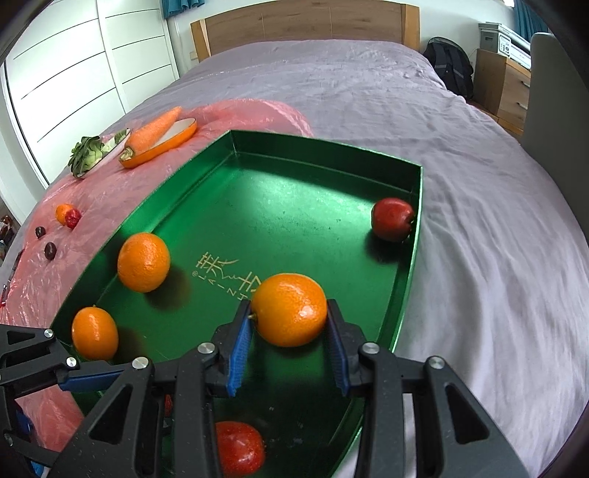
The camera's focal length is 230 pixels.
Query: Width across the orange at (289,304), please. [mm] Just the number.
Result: 36
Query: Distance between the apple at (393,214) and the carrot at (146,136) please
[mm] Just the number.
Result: 423
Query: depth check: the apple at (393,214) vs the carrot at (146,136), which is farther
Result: carrot
